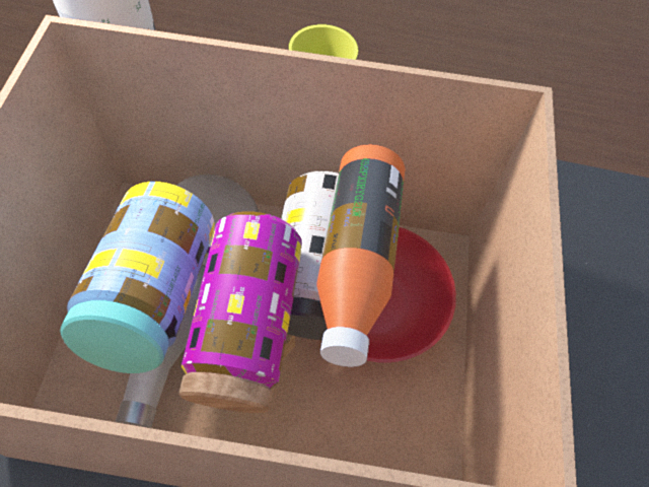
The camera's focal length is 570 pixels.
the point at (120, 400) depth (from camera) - 52.3 cm.
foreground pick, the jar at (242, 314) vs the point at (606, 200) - The jar at (242, 314).
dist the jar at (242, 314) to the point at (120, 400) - 21.6 cm.
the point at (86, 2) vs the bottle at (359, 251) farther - The point at (86, 2).
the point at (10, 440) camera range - 39.5 cm.
